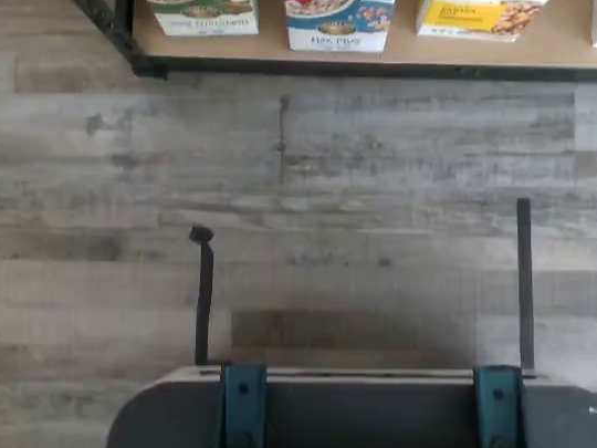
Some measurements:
Compute the depth of pixel (66, 82) in camera coordinates. (Unit: centimeters)
Answer: around 100.6 cm
Identify whichever of pixel (203, 412) and pixel (231, 101) lies farther from the camera.
Answer: pixel (231, 101)
How far into the scene is pixel (520, 355), counting from the camera? (Unit: centimeters)
Answer: around 93.9 cm
Distance of pixel (459, 315) from the lens? (Unit: centimeters)
Answer: around 94.8 cm
What's the range from the camera to pixel (575, 164)? (Unit: centimeters)
Answer: around 95.6 cm
What's the 3D distance pixel (459, 315) to pixel (575, 164)? (Unit: centimeters)
Answer: around 27.2 cm
What's the camera depth reading for pixel (389, 9)? (Unit: centimeters)
Answer: around 76.9 cm
